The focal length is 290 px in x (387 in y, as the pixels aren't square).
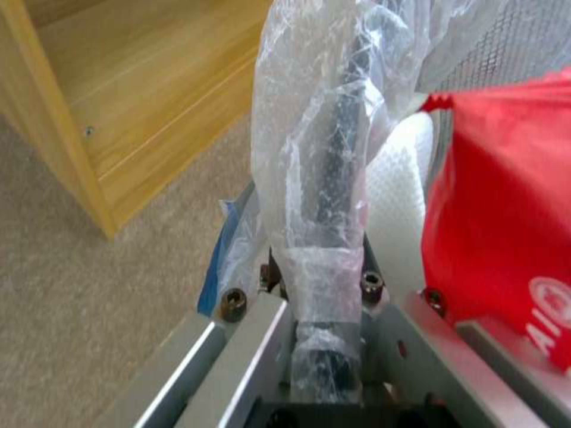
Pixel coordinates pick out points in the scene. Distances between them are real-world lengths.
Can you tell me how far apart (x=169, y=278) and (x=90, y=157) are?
16.1 cm

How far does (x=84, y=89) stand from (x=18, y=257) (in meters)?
0.203

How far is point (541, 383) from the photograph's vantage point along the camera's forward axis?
0.203ft

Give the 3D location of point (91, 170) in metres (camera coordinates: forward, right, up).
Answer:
(0.366, -0.245, 0.040)

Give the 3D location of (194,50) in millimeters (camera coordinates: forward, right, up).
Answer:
(521, -163, 218)

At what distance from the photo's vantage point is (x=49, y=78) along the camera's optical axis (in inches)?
11.14

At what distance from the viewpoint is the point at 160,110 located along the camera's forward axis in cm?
44.4

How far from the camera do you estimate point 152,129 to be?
1.401 ft

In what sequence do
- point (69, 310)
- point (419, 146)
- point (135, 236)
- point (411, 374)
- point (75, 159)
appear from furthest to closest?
point (135, 236) > point (69, 310) > point (75, 159) > point (419, 146) > point (411, 374)

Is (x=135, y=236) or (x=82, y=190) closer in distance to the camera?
(x=82, y=190)

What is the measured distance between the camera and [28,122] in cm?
39.6

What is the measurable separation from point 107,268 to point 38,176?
0.184 metres

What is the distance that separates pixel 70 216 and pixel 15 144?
0.520ft

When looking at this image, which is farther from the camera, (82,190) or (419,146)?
(82,190)

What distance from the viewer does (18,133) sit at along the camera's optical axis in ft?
1.634

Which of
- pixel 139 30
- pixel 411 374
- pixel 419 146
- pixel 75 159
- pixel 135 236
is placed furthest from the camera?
pixel 139 30

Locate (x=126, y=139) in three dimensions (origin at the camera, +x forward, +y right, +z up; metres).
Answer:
(0.410, -0.223, 0.078)

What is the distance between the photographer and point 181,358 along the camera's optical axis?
7.2cm

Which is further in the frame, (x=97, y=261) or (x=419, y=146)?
(x=97, y=261)

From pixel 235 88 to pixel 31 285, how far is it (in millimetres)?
383

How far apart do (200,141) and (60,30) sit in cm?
26.2

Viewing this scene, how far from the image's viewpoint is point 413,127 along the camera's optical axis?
15.4 centimetres

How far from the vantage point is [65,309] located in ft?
1.266
